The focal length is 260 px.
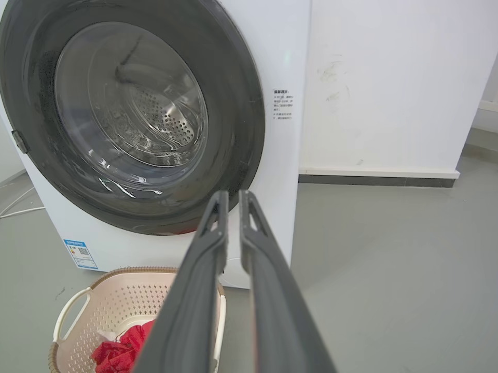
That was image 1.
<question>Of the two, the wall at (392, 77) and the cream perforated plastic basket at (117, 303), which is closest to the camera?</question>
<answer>The cream perforated plastic basket sits closer.</answer>
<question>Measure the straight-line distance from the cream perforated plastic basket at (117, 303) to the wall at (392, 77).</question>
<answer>43.4 inches or so.</answer>
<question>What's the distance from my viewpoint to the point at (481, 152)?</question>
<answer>Looks like 51.4 inches.</answer>
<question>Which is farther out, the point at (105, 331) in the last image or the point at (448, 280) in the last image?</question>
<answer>It would be the point at (448, 280) in the last image.</answer>
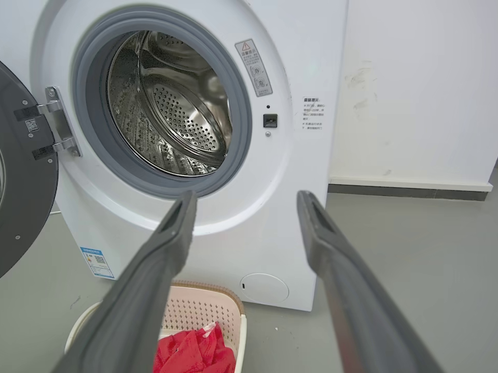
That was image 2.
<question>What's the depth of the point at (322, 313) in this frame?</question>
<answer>25.5 inches, roughly.</answer>
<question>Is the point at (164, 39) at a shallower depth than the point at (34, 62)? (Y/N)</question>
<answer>N</answer>
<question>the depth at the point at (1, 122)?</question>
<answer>I'd say 15.7 inches.</answer>
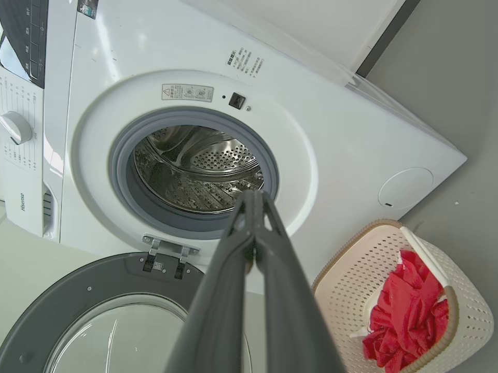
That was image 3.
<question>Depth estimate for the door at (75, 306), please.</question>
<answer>It's 20.1 inches away.</answer>
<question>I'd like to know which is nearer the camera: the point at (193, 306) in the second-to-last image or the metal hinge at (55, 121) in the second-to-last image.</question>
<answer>The nearer one is the metal hinge at (55, 121) in the second-to-last image.</answer>
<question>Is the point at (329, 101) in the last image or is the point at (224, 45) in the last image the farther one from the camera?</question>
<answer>I think the point at (329, 101) in the last image.</answer>
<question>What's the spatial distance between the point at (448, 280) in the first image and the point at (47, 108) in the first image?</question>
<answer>That's roughly 41.4 inches.</answer>
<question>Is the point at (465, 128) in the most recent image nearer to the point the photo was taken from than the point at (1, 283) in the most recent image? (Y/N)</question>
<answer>Y</answer>
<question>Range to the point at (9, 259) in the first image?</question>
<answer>Roughly 32.0 inches.</answer>
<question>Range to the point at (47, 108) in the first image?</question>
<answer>Around 18.1 inches.</answer>
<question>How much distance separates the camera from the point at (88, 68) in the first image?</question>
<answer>The depth is 17.8 inches.</answer>
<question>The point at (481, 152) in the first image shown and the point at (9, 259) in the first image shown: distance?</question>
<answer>About 81.8 inches.</answer>
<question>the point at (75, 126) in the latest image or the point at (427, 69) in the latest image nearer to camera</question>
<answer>Closer: the point at (75, 126) in the latest image</answer>
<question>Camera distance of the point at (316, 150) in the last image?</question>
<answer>Looks like 18.5 inches.</answer>
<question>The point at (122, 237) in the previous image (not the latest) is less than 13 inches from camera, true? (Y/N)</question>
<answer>N</answer>
